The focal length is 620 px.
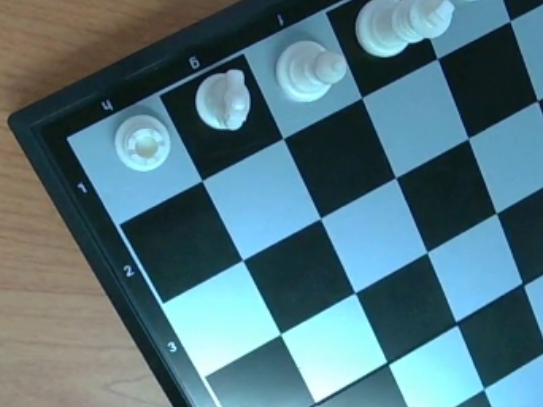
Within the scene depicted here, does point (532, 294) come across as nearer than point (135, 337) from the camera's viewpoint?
No

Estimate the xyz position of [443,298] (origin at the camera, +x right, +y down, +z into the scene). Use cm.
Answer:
(6.6, 3.6, 23.9)

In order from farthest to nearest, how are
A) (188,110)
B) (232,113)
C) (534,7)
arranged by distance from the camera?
(534,7) > (188,110) > (232,113)

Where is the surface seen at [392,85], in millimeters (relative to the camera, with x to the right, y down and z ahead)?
(43, -41, 223)

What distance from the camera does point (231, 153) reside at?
21.2cm

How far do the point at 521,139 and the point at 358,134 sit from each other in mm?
66

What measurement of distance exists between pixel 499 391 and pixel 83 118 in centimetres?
19.2

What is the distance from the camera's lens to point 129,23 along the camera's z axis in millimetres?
215

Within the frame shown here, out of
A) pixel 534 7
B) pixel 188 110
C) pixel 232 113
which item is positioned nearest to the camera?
pixel 232 113

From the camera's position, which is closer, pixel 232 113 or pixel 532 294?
pixel 232 113

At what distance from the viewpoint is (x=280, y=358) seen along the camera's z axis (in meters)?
0.23

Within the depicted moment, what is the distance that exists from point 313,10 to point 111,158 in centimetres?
8.3

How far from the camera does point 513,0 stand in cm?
23.0

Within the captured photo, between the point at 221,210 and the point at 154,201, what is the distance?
0.02 metres

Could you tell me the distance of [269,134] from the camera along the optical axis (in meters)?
0.21

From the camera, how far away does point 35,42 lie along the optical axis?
0.21m

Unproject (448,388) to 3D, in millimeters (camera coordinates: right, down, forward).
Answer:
(70, 73, 245)

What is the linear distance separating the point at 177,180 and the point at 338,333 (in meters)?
0.08

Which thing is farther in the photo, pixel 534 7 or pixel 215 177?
pixel 534 7

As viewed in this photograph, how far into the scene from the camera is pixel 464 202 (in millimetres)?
236

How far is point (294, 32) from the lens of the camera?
8.34 inches

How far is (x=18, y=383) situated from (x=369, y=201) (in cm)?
14.4

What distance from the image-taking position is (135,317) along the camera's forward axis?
8.31 inches
